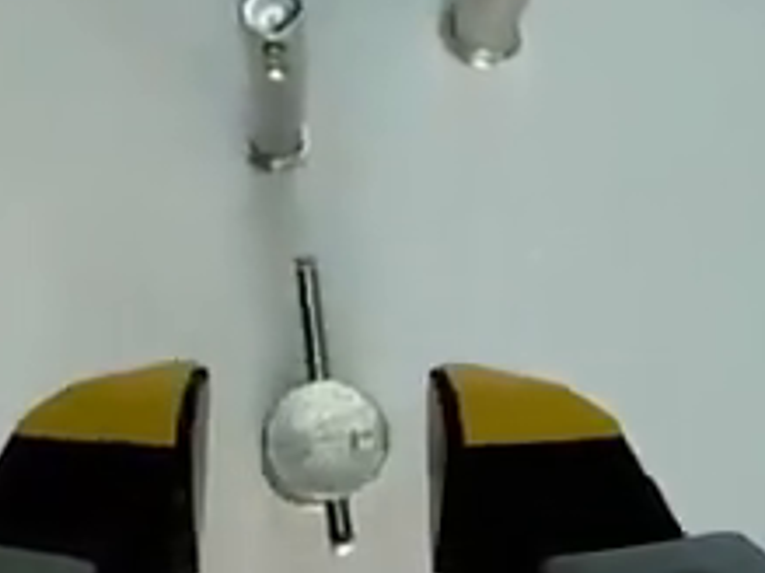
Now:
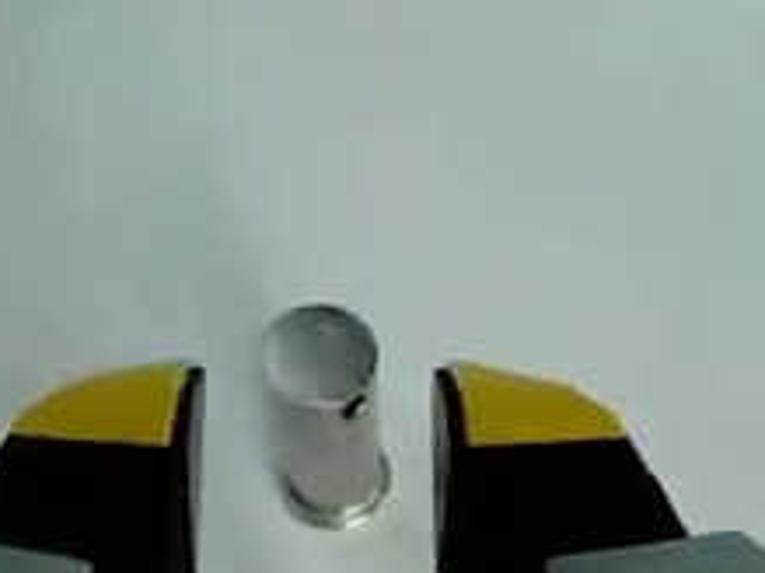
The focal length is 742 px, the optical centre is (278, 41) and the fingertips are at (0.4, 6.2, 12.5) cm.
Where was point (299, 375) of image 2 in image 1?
out of view
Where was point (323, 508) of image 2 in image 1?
[469, 44]
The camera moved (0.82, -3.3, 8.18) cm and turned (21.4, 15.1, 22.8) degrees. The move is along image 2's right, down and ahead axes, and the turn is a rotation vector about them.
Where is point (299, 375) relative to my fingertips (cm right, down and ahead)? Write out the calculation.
Same point in image 1: out of view, so can't triangulate
Estimated depth ~ 10.5 cm
Right of the camera ~ 0.3 cm
Down from the camera ~ 5.1 cm
From the fingertips = (right, down, depth) - fingertips = (0.3, 5.1, 10.5) - (0.4, 6.2, 12.5) = (-0.1, -1.1, -2.0) cm
Between the fingers? maybe
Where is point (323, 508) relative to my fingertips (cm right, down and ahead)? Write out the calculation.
Same point in image 1: (469, 44)
Lens distortion: too large to triangulate
Estimated depth ~ 13.5 cm
Right of the camera ~ 1.0 cm
Down from the camera ~ 9.9 cm
From the fingertips = (right, down, depth) - fingertips = (1.0, 9.9, 13.5) - (0.4, 6.2, 12.5) = (0.6, 3.7, 1.0) cm
Between the fingers? no
